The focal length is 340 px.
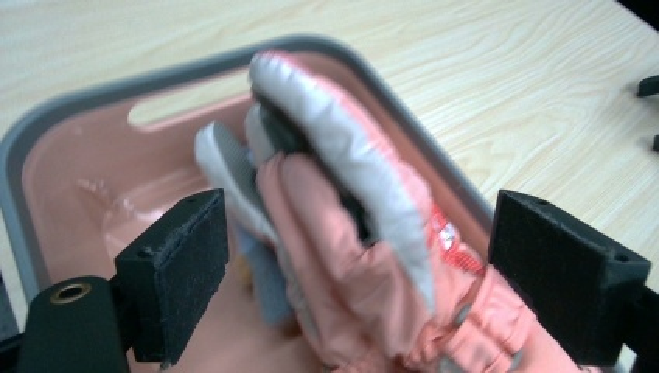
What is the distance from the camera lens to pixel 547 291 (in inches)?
3.01

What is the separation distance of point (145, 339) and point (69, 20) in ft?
1.15

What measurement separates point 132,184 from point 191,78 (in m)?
0.09

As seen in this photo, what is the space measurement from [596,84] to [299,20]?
14.56 inches

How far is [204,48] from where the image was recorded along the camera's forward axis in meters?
0.31

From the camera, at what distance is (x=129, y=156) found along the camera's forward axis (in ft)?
0.68

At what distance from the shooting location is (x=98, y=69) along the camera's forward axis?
0.921ft

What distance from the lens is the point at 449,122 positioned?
1.086ft

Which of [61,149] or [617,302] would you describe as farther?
[61,149]

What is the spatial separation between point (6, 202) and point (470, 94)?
14.71 inches

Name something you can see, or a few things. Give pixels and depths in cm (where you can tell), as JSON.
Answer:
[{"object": "gloves", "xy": [342, 177]}, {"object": "bin", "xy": [70, 117], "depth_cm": 17.0}]

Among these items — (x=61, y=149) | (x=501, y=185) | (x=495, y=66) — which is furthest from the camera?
(x=495, y=66)

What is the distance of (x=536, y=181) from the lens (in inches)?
12.44

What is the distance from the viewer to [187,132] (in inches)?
8.73

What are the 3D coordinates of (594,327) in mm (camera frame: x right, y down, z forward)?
(52, 27, 65)

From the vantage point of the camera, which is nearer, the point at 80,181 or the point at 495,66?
the point at 80,181

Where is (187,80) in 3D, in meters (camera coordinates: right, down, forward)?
(-0.081, -0.061, 0.191)

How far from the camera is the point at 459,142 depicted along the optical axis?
1.050 ft
